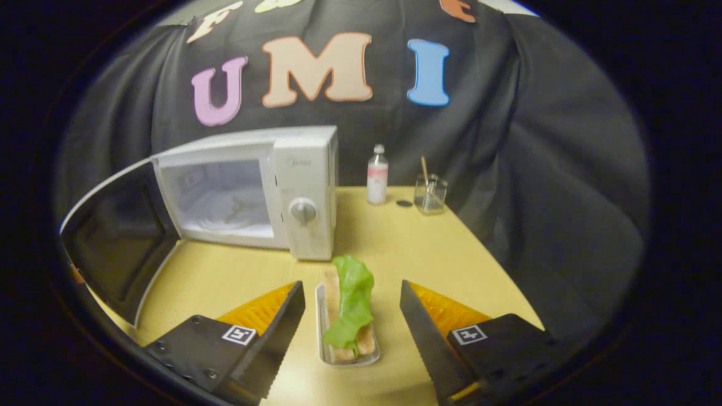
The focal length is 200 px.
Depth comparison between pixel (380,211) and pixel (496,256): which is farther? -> pixel (496,256)
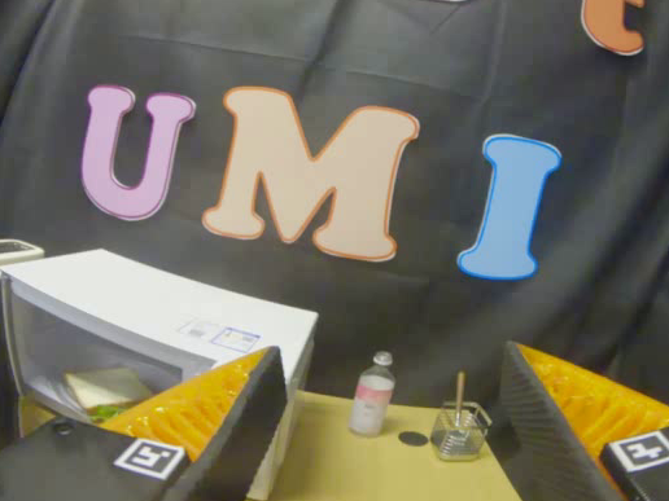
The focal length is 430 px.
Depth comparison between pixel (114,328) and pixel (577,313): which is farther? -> pixel (577,313)
